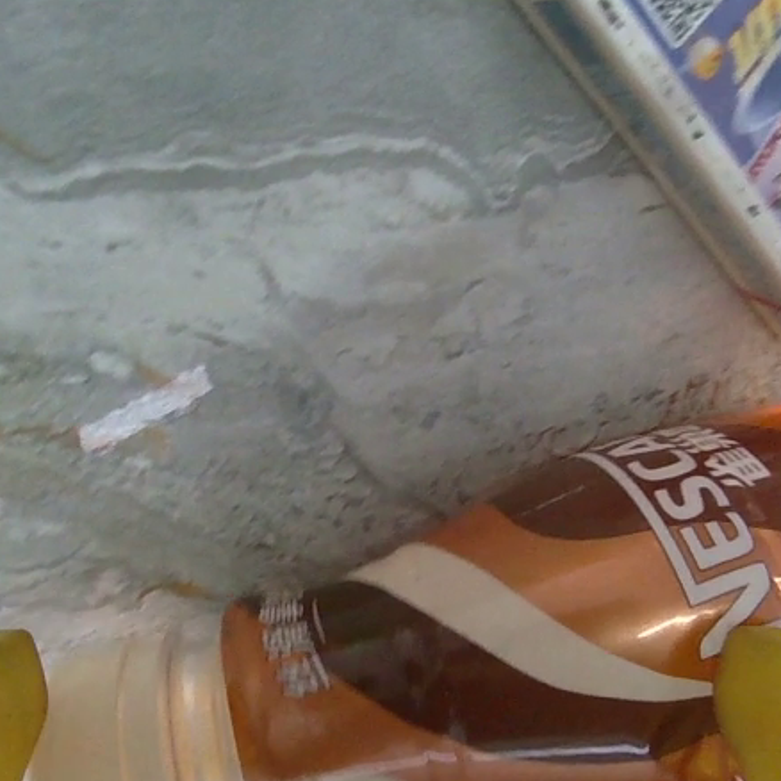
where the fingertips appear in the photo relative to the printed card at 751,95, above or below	below
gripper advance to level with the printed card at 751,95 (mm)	27
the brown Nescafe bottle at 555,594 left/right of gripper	right
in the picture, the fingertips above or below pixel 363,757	above
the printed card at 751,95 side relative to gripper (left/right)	right
